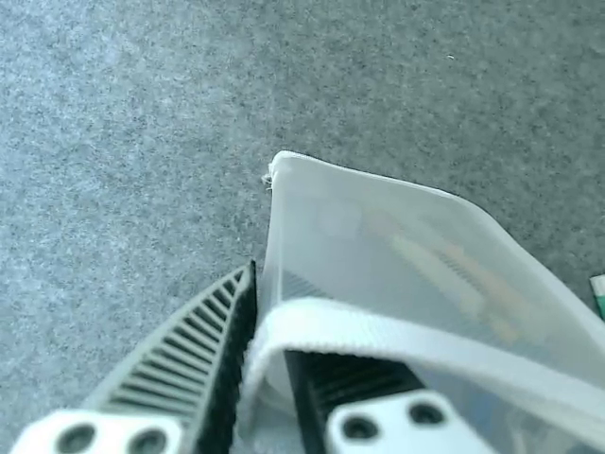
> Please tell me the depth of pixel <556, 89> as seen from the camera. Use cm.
around 28.2 cm
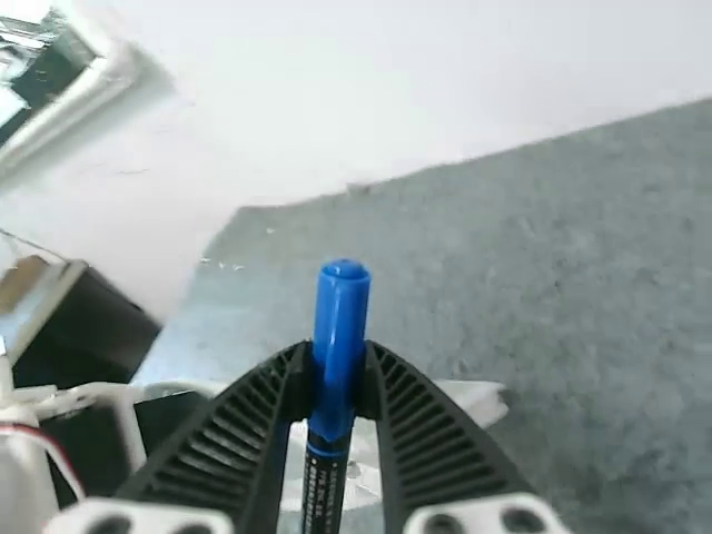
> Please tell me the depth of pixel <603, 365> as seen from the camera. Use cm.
around 31.5 cm
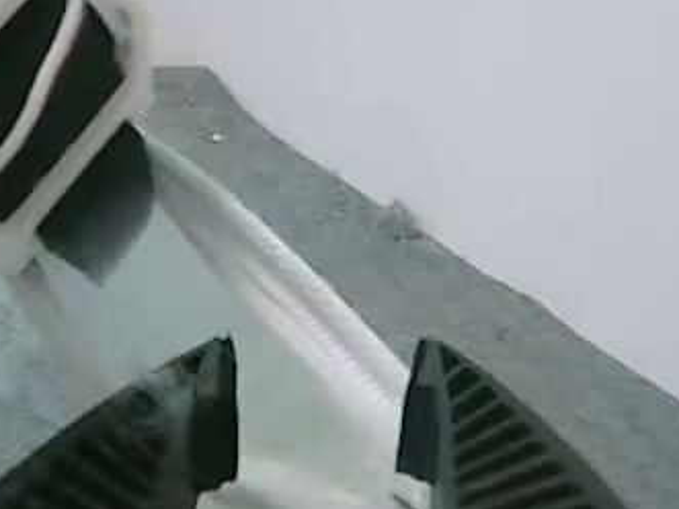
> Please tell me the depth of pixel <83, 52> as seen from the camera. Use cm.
around 12.9 cm
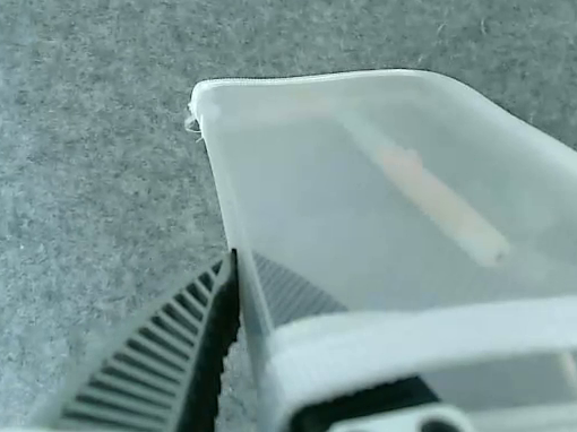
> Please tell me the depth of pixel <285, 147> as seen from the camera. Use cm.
around 18.4 cm
